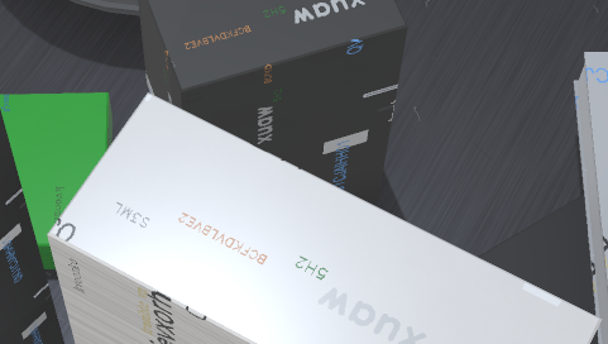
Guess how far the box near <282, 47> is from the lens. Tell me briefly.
59.3 centimetres.
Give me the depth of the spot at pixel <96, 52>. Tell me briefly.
About 77.1 centimetres.
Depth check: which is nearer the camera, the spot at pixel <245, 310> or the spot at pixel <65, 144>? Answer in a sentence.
The spot at pixel <245, 310> is the nearer one.
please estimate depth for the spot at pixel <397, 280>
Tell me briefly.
Approximately 46.8 centimetres.
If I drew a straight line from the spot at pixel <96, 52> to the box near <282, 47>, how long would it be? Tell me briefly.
Roughly 20.4 centimetres.
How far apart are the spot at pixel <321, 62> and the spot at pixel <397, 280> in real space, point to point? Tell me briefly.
Around 15.5 centimetres.
